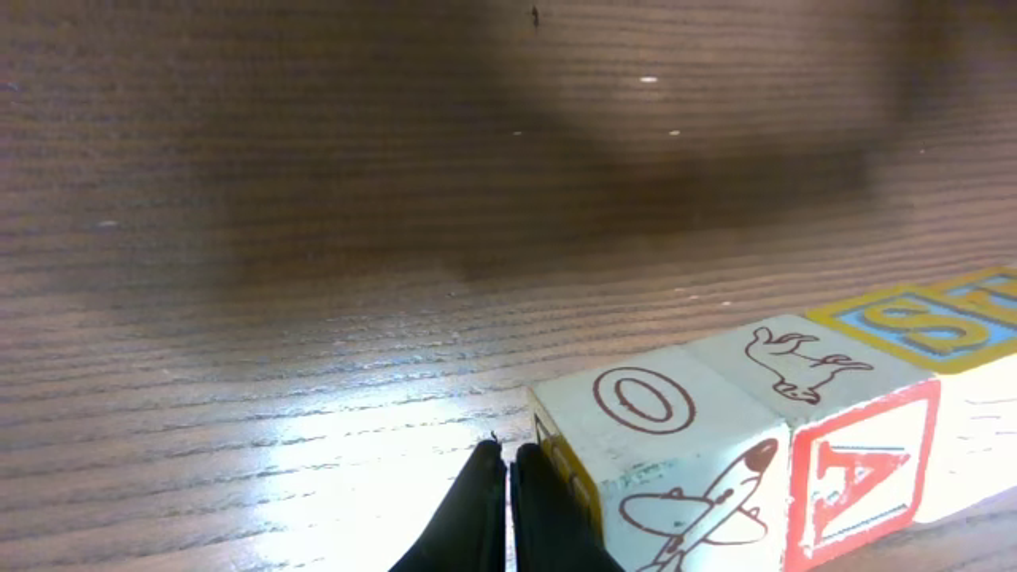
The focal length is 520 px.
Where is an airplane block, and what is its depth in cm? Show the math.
Position in the image: (661, 444)
Edges: (550, 459), (787, 459)
Apparent span = 787 - 550 = 237 px
Real span: about 3.8 cm
Distance from the camera = focal length * real span / apparent span = 520 * 3.8 / 237 = 8.3 cm
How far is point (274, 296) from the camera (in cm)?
12.9
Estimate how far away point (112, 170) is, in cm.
11.6
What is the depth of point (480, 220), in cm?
14.3
